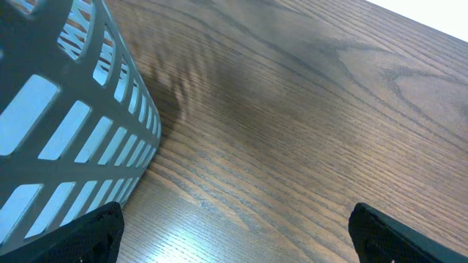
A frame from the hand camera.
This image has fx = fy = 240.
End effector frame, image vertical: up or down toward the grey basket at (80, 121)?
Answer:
up
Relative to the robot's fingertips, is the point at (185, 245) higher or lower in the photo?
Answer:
lower
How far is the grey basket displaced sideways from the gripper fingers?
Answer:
left by 6.4 cm
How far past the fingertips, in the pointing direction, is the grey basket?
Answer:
1.9 cm
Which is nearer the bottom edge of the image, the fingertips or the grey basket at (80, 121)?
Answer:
the fingertips
